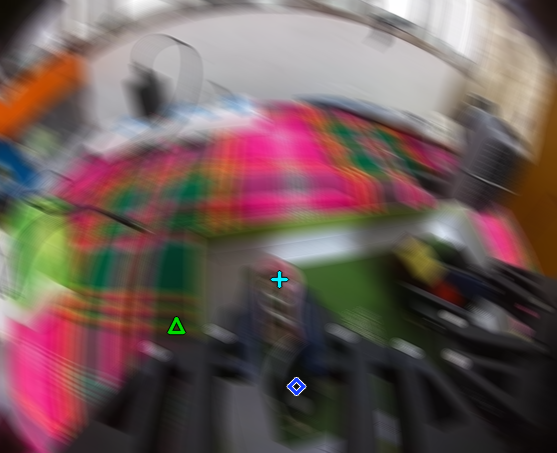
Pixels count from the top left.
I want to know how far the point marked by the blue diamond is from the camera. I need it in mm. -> I'd estimate 80 mm.
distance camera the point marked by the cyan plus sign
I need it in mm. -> It's about 130 mm away.
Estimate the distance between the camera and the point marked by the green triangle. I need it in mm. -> Its depth is about 117 mm.
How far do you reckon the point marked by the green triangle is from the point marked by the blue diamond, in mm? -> Estimated: 83 mm.
